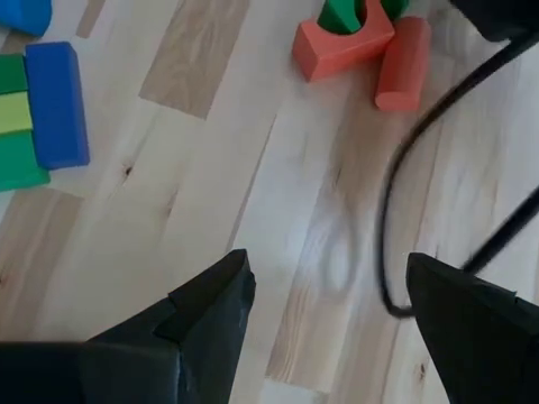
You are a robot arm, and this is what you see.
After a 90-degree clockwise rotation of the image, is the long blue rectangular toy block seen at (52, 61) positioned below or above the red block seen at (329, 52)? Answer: above
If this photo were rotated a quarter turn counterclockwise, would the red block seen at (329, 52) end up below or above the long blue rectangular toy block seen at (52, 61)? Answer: above
